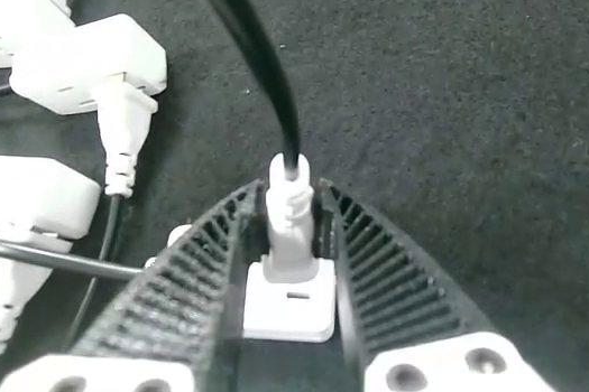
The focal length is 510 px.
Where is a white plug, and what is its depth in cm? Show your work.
Location: (292, 223)
Endpoints: (267, 218), (312, 218)
Span in the image = 312 - 267 = 45 px
True span: about 1.1 cm
Depth = focal length * true span / span in the image = 510 * 1.1 / 45 = 12.5 cm
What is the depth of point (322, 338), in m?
0.15
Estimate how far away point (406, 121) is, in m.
0.18
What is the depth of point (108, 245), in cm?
17.1
